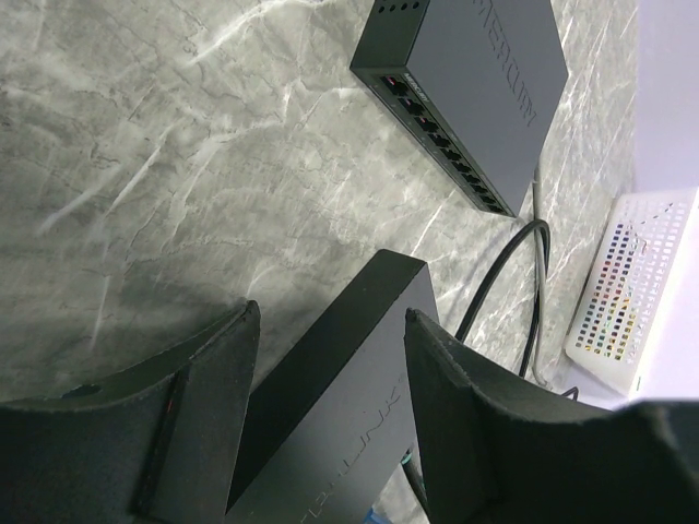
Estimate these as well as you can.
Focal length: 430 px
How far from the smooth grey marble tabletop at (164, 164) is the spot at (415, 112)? 10.3 cm
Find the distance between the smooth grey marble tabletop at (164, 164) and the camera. 11.5 cm
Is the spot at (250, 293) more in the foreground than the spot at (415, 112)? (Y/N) Y
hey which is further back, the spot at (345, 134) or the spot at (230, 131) the spot at (345, 134)
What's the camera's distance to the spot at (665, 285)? 58.6 cm
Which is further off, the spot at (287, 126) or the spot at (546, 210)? the spot at (546, 210)
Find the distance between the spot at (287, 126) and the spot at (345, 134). 3.0 cm
